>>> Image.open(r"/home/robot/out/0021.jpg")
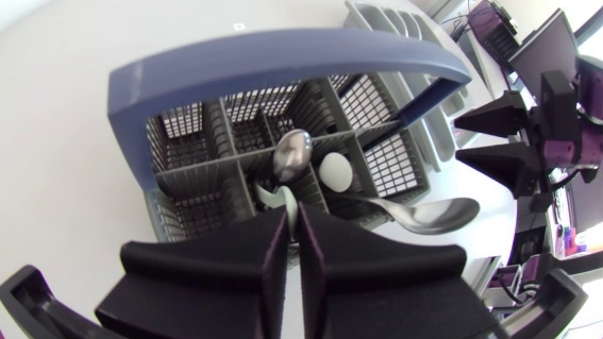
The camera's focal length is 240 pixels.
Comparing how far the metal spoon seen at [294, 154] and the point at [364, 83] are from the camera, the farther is the point at [364, 83].
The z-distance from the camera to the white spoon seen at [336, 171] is 16.9 centimeters.
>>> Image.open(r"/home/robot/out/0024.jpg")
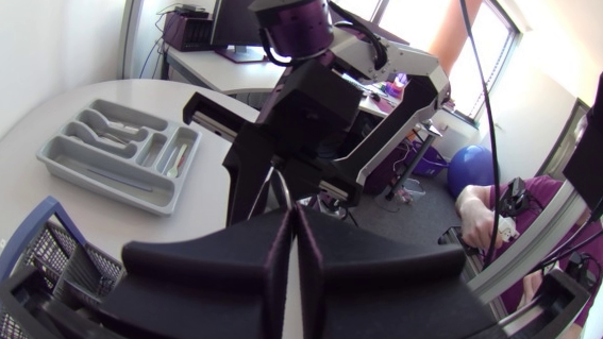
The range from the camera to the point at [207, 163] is 56.9 centimeters.
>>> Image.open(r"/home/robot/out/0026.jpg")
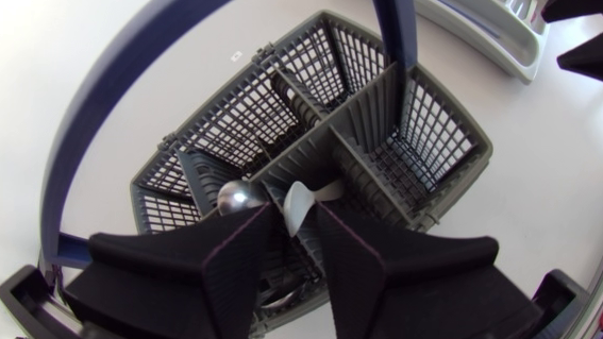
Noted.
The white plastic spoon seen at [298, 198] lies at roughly 11.3 centimeters from the camera.
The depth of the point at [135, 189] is 17.2 centimeters.
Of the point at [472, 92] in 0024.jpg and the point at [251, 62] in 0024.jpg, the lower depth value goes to the point at [251, 62] in 0024.jpg.
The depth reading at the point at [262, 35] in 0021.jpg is 6.3 centimeters.
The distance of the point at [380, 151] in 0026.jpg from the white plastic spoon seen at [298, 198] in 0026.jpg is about 13.2 centimeters.
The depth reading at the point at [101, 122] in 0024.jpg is 45.7 centimeters.
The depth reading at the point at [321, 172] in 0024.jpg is 18.9 centimeters.
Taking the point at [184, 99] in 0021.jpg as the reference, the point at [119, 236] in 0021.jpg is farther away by 13.7 centimeters.
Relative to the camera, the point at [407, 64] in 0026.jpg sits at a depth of 11.2 centimeters.
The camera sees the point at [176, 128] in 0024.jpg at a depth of 55.3 centimeters.
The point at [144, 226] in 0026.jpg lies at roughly 16.0 centimeters from the camera.
